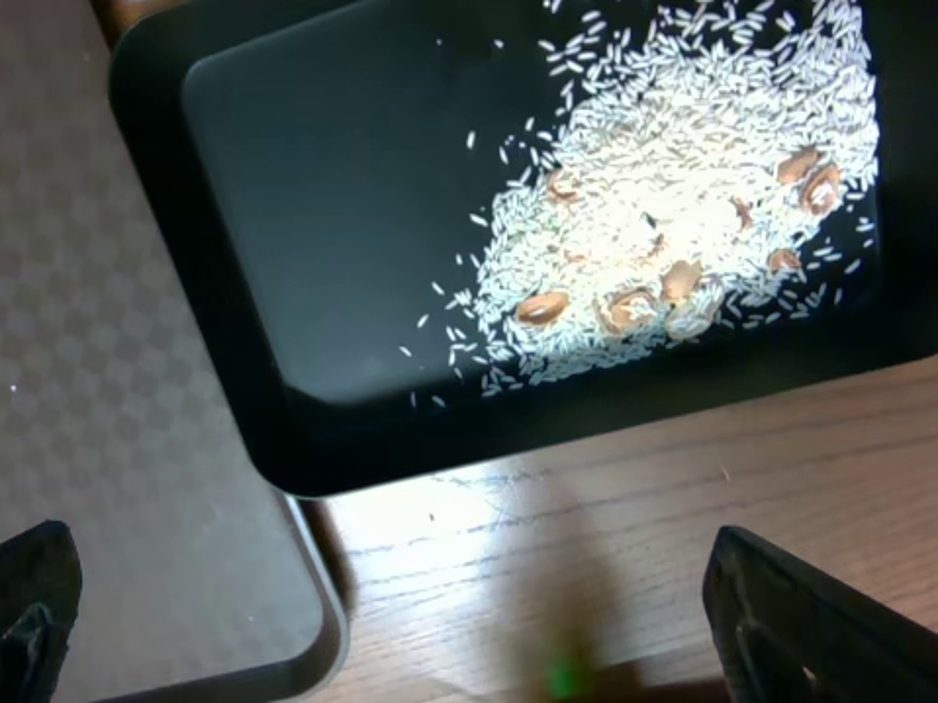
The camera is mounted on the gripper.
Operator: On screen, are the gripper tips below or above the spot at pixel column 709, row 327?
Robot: below
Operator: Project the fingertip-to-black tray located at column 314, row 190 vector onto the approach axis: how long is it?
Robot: about 0.190 m
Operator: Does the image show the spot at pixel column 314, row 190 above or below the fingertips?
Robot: above
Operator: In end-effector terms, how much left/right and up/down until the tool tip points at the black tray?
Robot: left: 0.030 m, up: 0.022 m
